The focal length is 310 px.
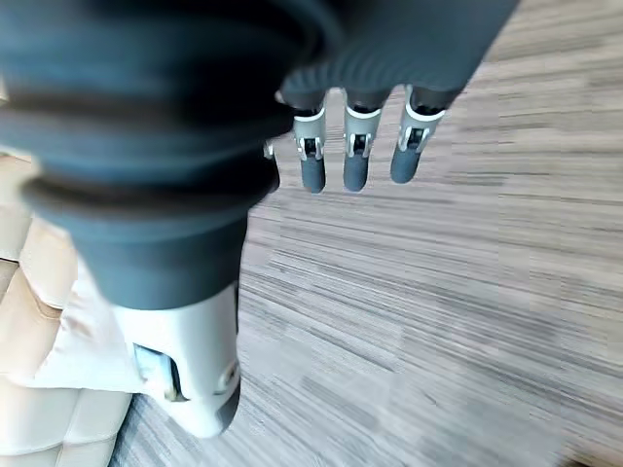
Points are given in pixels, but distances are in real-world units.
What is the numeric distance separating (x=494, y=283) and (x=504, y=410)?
209 millimetres

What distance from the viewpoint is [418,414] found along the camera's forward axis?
57.1 cm

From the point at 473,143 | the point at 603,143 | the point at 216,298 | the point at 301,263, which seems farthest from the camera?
the point at 301,263

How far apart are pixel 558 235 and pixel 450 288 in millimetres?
192

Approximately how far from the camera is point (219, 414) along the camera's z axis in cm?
9.8

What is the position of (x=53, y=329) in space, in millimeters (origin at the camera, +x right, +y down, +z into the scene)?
(-680, 231, 859)

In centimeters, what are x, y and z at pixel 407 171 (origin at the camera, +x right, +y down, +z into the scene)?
(6.0, -4.1, 16.6)

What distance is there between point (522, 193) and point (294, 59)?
66.0cm

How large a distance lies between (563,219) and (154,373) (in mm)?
664

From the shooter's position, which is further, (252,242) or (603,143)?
(252,242)

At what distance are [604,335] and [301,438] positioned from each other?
1.950 ft

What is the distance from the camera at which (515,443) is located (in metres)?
0.481

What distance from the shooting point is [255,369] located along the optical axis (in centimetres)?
82.3

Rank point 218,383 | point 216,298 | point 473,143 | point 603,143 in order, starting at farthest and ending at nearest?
1. point 473,143
2. point 603,143
3. point 218,383
4. point 216,298

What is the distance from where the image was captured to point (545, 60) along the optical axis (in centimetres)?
59.5

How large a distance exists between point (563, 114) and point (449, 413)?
1.903ft

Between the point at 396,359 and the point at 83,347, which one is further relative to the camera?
the point at 83,347

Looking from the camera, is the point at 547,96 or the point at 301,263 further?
the point at 301,263

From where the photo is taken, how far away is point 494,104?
2.078ft

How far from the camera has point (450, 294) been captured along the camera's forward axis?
0.592m

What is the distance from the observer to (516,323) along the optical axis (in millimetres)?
522

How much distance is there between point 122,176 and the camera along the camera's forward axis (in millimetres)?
47

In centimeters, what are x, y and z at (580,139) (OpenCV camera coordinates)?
(49.8, -18.8, 53.4)
